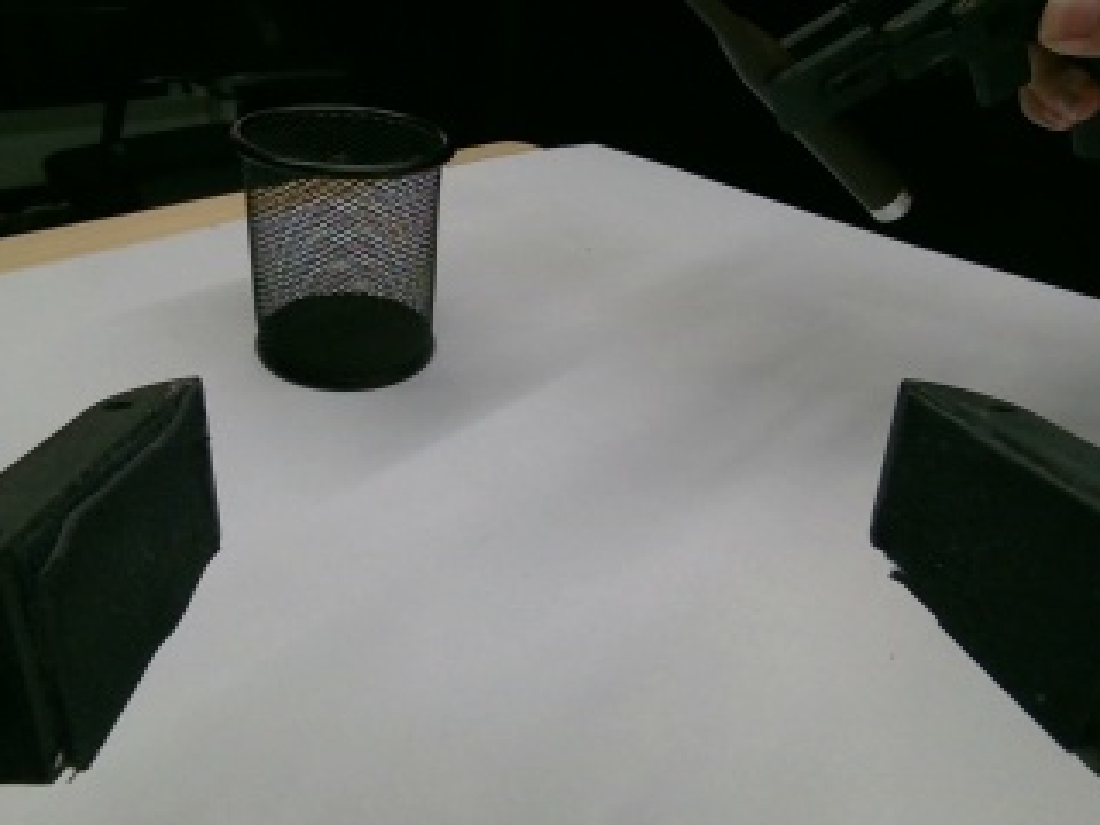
A grasp on the cup requires a jaw opening of about seven centimetres.
At full length, the cup measures close to thirteen centimetres.
